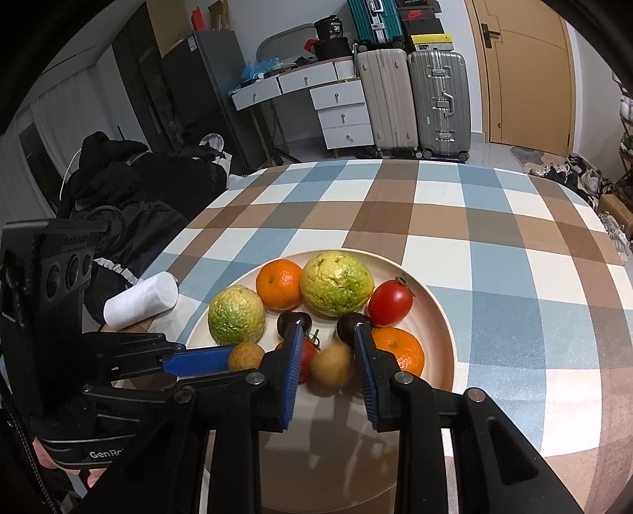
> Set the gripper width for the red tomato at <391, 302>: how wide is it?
3.8 centimetres
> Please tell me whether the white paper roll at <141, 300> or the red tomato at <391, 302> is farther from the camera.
the white paper roll
